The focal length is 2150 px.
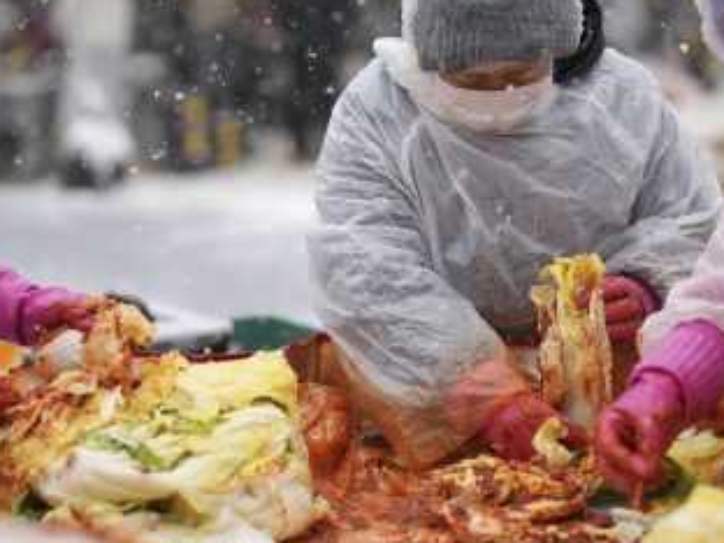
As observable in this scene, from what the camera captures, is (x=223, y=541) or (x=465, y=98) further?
(x=465, y=98)

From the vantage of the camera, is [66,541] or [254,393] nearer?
[66,541]

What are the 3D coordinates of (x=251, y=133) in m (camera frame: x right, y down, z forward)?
(-0.64, -0.80, 12.51)

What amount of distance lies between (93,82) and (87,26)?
0.31 m

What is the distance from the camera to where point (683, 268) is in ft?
10.8

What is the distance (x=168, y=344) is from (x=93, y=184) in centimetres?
775

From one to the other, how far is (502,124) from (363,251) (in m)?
0.29

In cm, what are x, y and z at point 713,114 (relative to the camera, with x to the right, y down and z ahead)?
(185, -82, 1122)

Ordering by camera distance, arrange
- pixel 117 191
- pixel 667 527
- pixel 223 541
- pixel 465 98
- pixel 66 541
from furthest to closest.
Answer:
pixel 117 191 > pixel 465 98 > pixel 223 541 > pixel 667 527 > pixel 66 541

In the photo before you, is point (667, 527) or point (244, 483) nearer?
point (667, 527)

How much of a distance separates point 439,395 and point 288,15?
9560 mm

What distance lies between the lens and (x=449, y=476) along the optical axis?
121 inches

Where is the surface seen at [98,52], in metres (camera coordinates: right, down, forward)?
(-1.43, -1.19, 11.67)

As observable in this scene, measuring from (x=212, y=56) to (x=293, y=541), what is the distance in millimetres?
9985

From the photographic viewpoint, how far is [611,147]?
3356mm

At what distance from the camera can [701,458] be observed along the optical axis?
2.95 meters

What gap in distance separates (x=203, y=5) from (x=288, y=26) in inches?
28.0

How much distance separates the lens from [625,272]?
130 inches

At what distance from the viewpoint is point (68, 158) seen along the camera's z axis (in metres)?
11.6

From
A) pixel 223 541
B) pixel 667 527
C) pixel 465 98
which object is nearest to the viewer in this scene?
pixel 667 527

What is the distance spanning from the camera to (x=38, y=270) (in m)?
9.28

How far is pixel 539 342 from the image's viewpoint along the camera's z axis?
3319 mm

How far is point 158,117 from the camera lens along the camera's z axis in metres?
12.7
